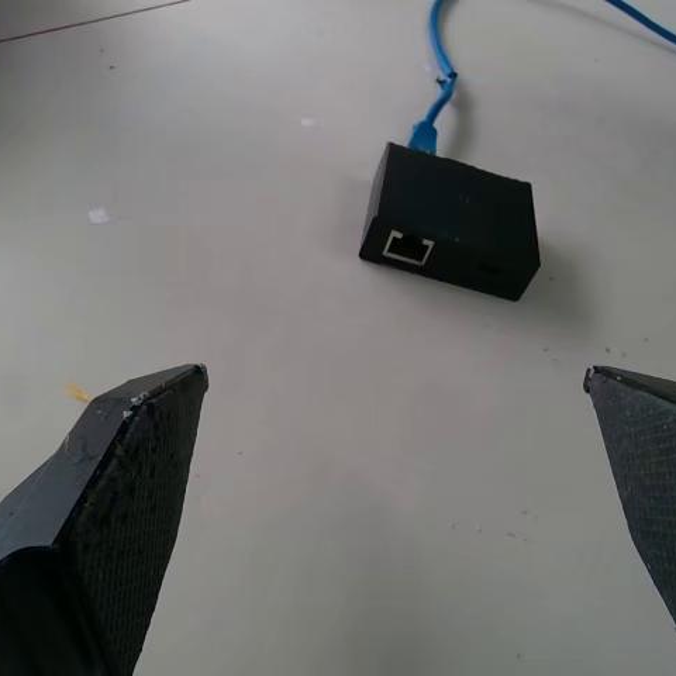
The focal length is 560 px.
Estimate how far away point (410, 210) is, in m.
0.198
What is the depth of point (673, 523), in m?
0.075
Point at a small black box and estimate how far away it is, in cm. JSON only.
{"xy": [448, 221], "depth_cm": 19.9}
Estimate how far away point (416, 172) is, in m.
0.210
